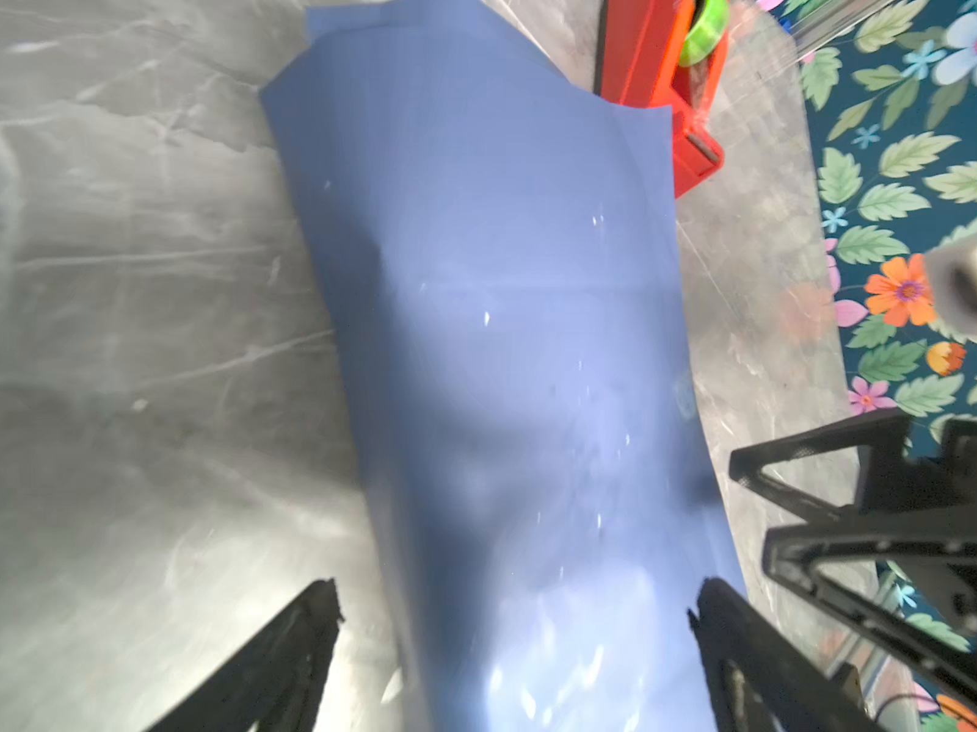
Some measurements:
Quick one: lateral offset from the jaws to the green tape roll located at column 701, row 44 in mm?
right: 117 mm
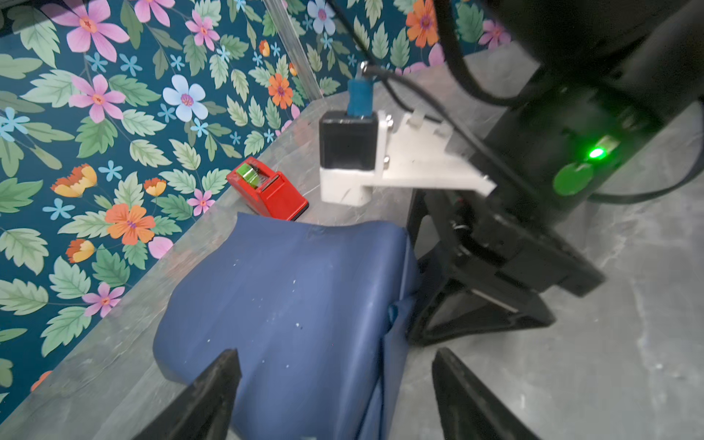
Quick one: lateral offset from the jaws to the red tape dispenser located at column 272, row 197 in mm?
left: 88 mm
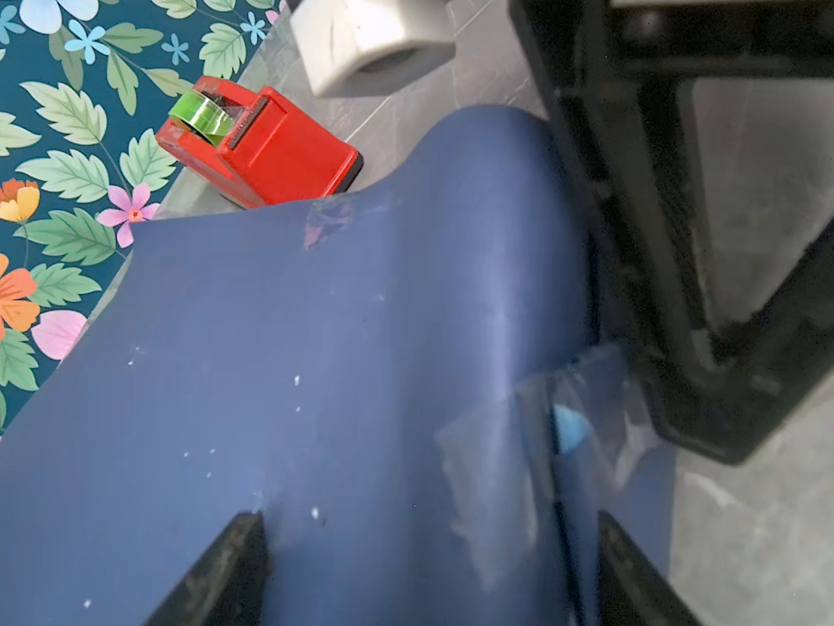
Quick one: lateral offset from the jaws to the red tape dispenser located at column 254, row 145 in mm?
left: 87 mm
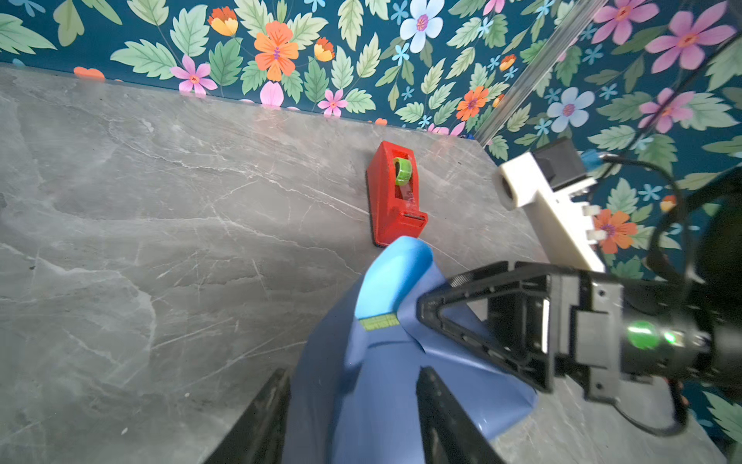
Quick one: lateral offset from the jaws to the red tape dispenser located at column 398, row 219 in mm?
right: 59 mm
